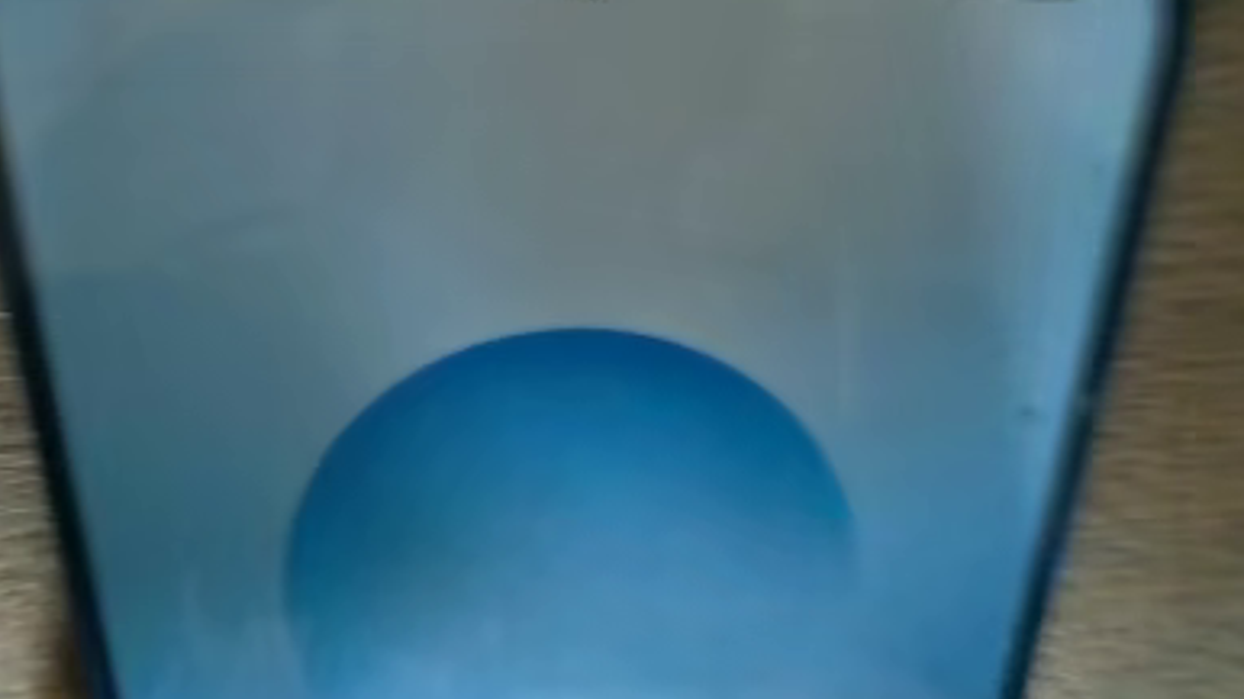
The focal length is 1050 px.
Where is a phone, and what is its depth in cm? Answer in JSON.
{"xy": [565, 227], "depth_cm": 7.4}
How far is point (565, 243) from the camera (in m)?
0.07
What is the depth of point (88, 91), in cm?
7.0
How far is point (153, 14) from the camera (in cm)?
6.8
